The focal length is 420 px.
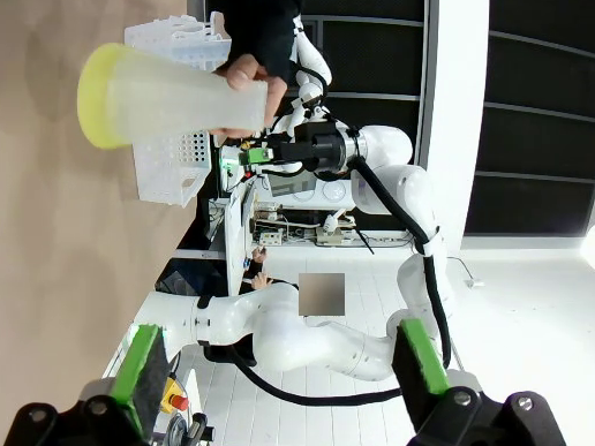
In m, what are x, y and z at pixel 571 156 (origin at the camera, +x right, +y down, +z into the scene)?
(3.715, -0.882, 4.750)

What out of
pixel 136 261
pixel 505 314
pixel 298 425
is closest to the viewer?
pixel 136 261

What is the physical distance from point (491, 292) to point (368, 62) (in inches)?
114.86

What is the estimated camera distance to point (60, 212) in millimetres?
390

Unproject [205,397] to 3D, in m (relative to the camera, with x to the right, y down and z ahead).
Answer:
(-0.719, 1.390, 3.072)

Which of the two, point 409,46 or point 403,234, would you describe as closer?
point 409,46

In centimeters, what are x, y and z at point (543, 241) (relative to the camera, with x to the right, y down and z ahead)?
(351.3, 27.4, 523.8)

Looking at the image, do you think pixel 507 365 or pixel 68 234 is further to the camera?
pixel 507 365

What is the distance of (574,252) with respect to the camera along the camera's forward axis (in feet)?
16.435

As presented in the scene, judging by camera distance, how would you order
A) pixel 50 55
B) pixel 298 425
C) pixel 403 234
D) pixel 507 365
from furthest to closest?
1. pixel 403 234
2. pixel 507 365
3. pixel 298 425
4. pixel 50 55

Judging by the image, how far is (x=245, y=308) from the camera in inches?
35.78

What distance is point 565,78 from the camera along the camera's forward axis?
424.7cm

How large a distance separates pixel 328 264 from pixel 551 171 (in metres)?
3.269

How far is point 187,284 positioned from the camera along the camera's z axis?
8.238 ft

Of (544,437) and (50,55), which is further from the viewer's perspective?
(50,55)

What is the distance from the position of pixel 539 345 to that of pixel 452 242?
194.1 cm

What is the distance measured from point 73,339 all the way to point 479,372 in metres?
3.609

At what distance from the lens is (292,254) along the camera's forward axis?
5.106 m

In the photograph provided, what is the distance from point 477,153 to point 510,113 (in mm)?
650

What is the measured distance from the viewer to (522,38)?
3.994 m

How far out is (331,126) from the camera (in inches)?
29.10

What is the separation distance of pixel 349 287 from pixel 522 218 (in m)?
2.716

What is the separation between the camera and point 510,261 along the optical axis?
193.56 inches
